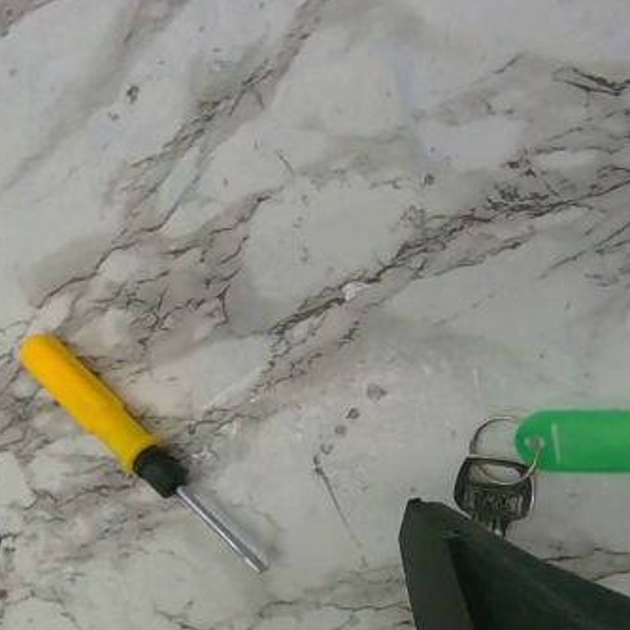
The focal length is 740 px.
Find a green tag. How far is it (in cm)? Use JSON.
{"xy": [576, 438], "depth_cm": 22.2}
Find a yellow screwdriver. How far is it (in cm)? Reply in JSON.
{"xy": [68, 380], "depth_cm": 31.3}
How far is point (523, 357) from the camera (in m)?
0.238
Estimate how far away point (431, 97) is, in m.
0.251
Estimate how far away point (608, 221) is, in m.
0.225
